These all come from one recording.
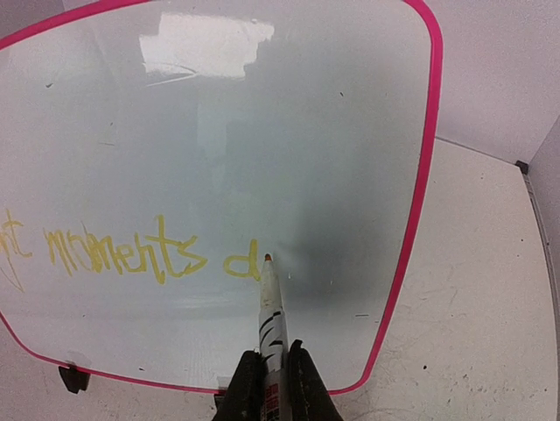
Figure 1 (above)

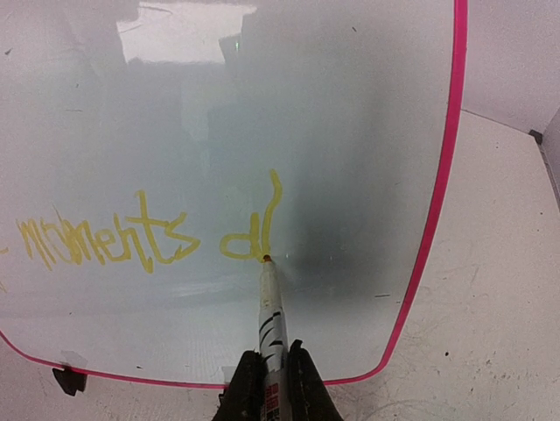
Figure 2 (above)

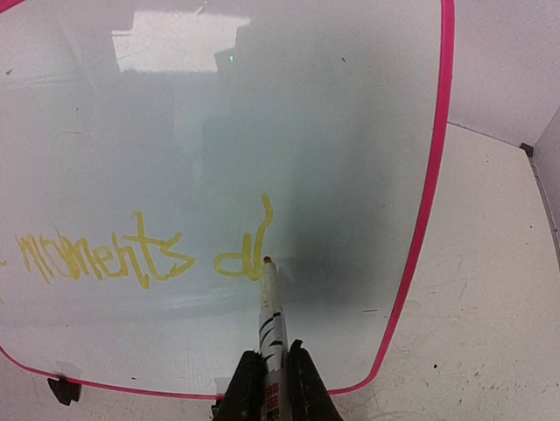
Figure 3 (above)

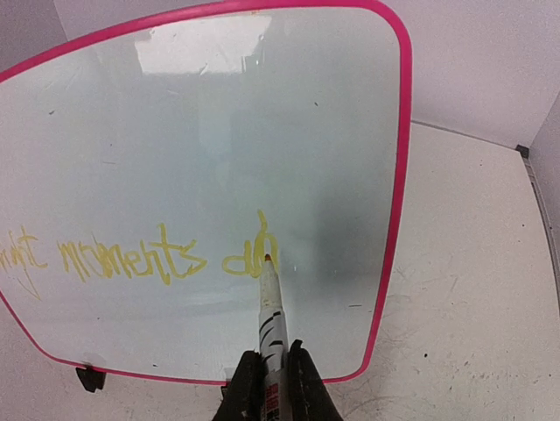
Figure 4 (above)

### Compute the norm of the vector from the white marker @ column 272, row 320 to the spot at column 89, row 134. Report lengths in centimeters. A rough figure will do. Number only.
14

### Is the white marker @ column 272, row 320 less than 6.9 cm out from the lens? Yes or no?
No.

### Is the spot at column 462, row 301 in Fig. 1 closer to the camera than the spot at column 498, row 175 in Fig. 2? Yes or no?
Yes.

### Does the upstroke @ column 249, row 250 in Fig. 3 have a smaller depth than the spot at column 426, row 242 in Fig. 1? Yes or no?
Yes.

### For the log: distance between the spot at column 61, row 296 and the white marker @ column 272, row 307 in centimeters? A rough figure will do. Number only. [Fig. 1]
18

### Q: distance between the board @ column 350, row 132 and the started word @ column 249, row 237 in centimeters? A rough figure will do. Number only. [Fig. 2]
7

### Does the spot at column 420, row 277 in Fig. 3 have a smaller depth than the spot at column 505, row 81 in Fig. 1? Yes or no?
Yes.

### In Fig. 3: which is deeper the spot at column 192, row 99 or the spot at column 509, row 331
spot at column 509, row 331

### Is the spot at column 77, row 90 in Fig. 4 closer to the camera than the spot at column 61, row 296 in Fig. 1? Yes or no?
Yes.

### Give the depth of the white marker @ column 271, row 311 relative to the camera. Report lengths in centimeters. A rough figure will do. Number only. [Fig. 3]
11

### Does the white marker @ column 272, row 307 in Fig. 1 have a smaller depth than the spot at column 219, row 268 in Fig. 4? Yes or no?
Yes.

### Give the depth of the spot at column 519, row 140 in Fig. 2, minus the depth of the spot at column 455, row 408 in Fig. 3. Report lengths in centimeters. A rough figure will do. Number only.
19

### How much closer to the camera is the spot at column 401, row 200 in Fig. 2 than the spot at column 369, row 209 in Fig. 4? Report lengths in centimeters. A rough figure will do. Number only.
4

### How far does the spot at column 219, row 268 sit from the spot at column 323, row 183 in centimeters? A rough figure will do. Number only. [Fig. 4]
8

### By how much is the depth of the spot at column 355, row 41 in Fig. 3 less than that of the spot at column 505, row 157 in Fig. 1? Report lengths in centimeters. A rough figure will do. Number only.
38

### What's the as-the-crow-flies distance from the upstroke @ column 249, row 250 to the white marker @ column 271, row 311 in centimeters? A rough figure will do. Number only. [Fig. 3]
4

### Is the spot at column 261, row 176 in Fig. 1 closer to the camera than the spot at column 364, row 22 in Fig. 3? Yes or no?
No.

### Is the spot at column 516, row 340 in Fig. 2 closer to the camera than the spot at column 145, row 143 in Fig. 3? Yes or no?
No.

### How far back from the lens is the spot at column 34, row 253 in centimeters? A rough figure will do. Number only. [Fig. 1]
17

